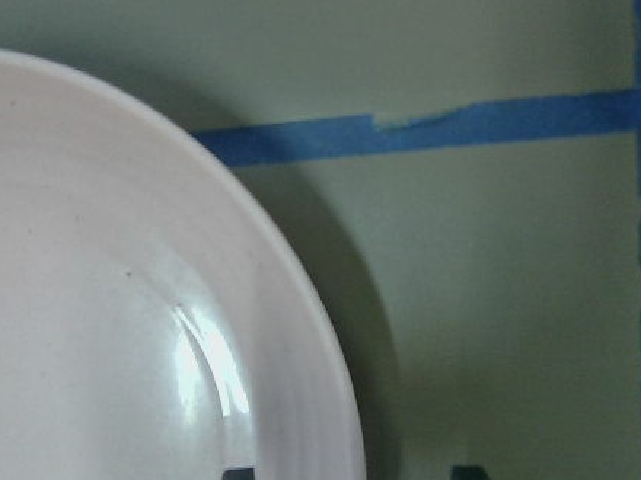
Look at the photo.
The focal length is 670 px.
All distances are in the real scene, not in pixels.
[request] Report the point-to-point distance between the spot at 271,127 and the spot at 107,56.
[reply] 47 millimetres
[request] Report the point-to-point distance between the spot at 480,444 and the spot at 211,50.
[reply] 118 millimetres
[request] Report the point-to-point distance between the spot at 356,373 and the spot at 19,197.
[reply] 99 millimetres
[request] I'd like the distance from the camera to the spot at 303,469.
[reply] 164 millimetres
